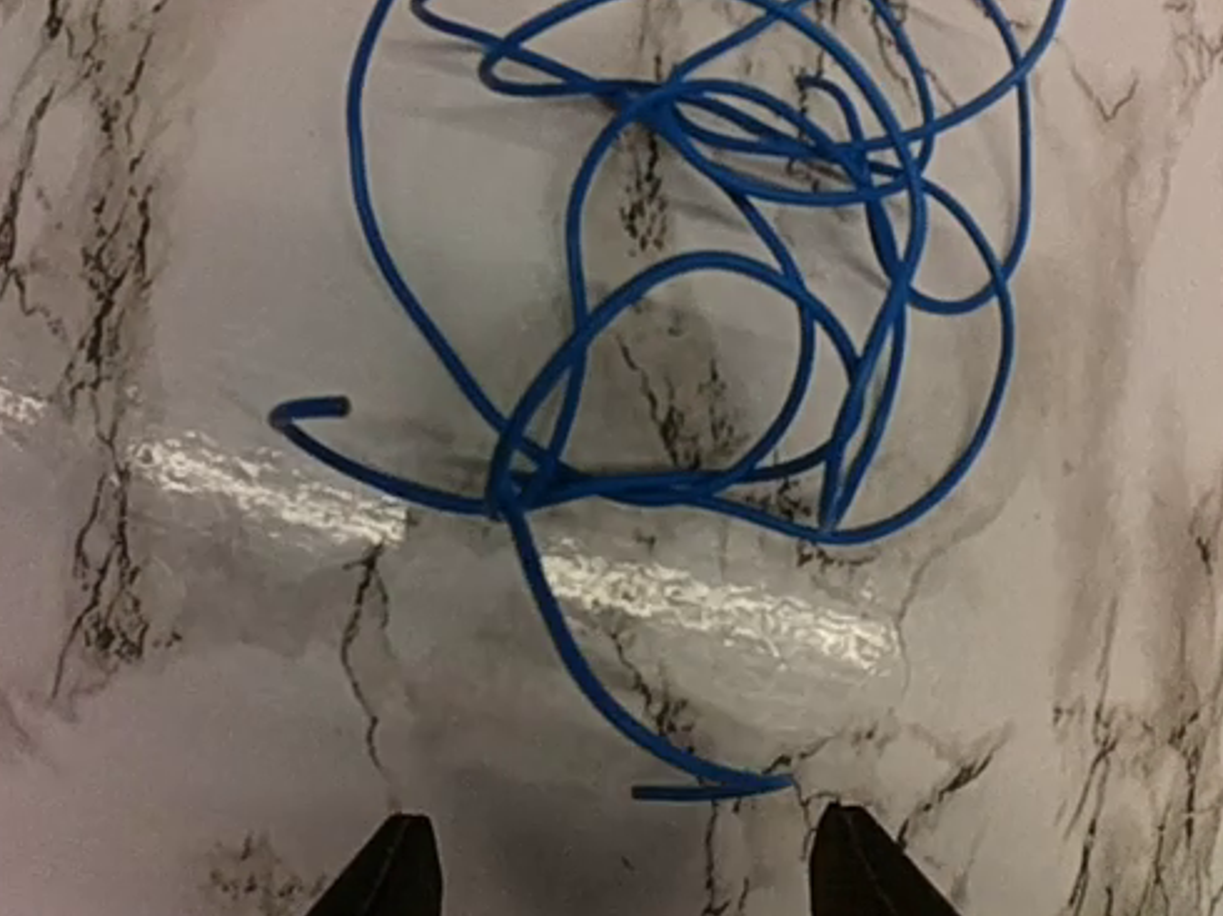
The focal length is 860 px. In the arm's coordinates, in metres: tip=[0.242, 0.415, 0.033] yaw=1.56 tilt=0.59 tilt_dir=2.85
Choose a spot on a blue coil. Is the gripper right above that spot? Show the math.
Blue coil: at (717, 121)
Going straight down, the gripper lands at: (604, 806)
Gap right in the picture: about 0.017 m
Gap up in the picture: about 0.099 m
Picture right, in the arm's axes = (cos(yaw), sin(yaw)) = (cos(1.56), sin(1.56)) = (0.011, 1.000)
Picture up, in the arm's axes = (-sin(yaw), cos(yaw)) = (-1.000, 0.011)
Move = gap right * picture right + gap up * picture up = 0.017 * (0.011, 1.000) + 0.099 * (-1.000, 0.011) = (-0.099, 0.018) m
Goal = tip + move = (0.242, 0.415) + (-0.099, 0.018) = (0.143, 0.433) m
Length of the move = sqrt((-0.099)^2 + 0.018^2) = 0.101 m
Lined up (within 0.02 m)? 0.101 >= 0.02, so no
